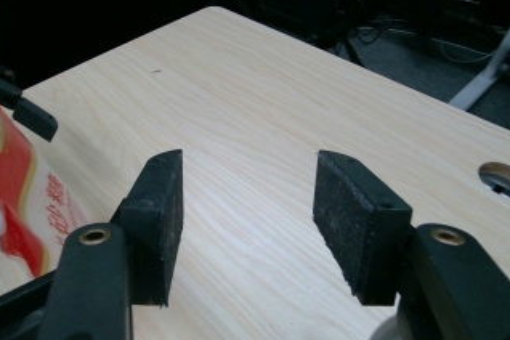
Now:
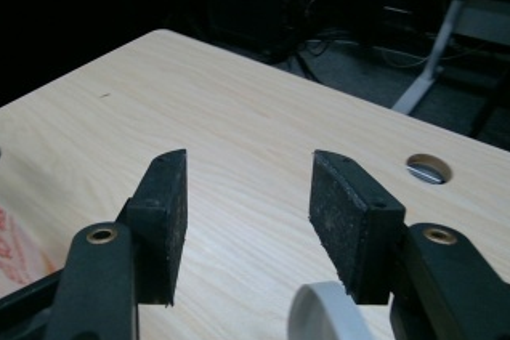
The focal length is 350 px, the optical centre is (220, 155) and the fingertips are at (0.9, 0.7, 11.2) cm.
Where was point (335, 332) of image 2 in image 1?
out of view
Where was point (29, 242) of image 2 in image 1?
[83, 218]
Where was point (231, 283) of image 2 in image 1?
[281, 280]
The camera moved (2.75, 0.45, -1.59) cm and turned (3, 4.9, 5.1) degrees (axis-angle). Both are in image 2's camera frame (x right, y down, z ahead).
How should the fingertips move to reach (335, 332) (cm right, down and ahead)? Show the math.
Match in image 1: out of view, so can't triangulate
Depth by eye ≈ 12.0 cm
Right of the camera = (x - centre x) × depth / focal length = (335 - 220) × 12.0 / 350 = 3.9 cm
Down from the camera = (y - centre y) × depth / focal length = (332 - 155) × 12.0 / 350 = 6.1 cm
From the fingertips = (right, down, depth) - fingertips = (3.9, 6.1, 12.0) - (0.9, 0.7, 11.2) = (3.0, 5.4, 0.8) cm
Would closing now pinch that exact spot? no
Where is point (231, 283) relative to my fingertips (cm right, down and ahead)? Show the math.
Match in image 1: (281, 280)
Lens distortion: small
Without the rotation = (281, 280) rotated by (-3, -4.9, -5.1) degrees = (263, 295)
Shift in x = 263 - 231 = 32 px
Pixels from centre = 263 - 220 = 43 px
Depth = (focal length × move right - pixels from centre × move ahead) / shift = (350 × 2.75 - 43 × (-1.59)) / 32 = (962.5 - (-68.37)) / 32 = 1030.87 / 32 = 32.2 cm
Right of the camera = (x - centre x) × depth / focal length = (231 - 220) × 32.2 / 350 = 1.0 cm
Down from the camera = (y - centre y) × depth / focal length = (283 - 155) × 32.2 / 350 = 11.8 cm
From the fingertips = (right, down, depth) - fingertips = (1.0, 11.8, 32.2) - (0.9, 0.7, 11.2) = (0.1, 11.1, 21.0) cm
Would closing now pinch that exact spot? no
